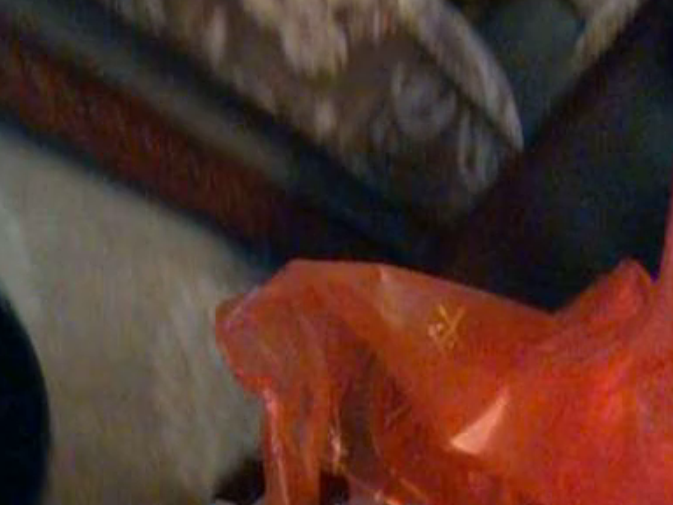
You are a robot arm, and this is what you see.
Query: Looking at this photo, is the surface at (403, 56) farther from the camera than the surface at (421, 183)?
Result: No.
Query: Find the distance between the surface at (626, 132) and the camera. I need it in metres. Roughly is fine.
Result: 0.51m.
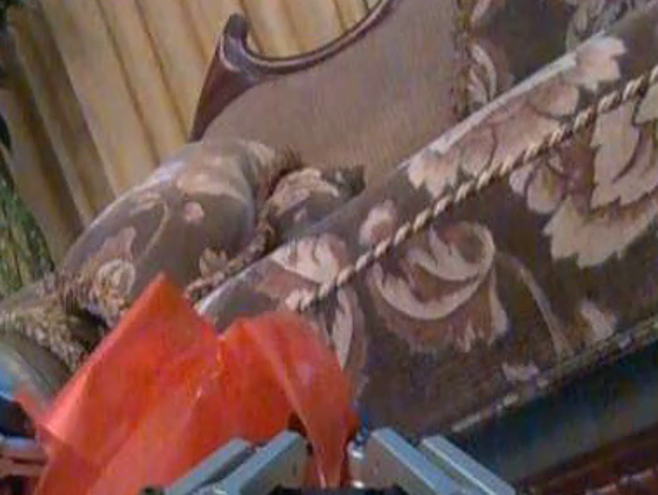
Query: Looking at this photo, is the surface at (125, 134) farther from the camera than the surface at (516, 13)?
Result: Yes.
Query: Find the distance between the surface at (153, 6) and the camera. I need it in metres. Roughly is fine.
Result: 2.19m.
